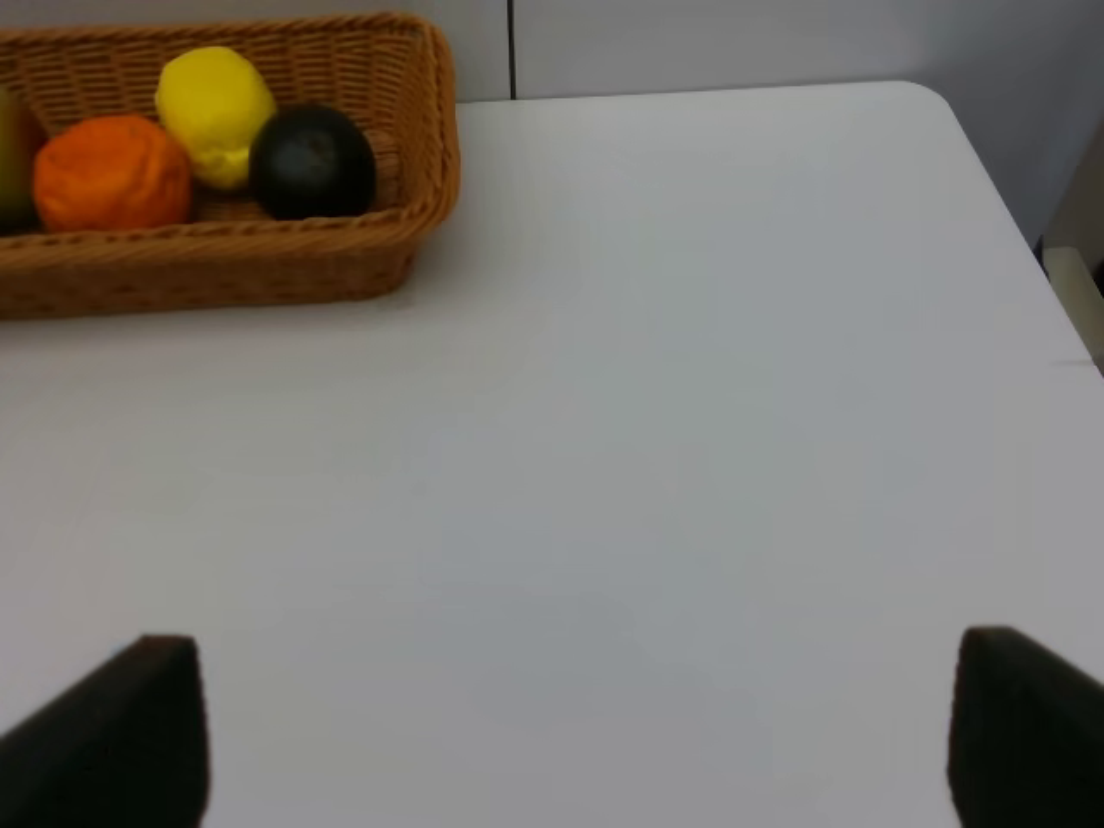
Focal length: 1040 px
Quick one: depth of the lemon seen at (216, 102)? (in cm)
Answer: About 53.1 cm.
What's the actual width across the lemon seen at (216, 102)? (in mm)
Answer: About 53 mm.
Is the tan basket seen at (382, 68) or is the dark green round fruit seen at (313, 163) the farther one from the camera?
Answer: The tan basket.
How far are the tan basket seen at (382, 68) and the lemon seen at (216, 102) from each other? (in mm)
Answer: About 109 mm.
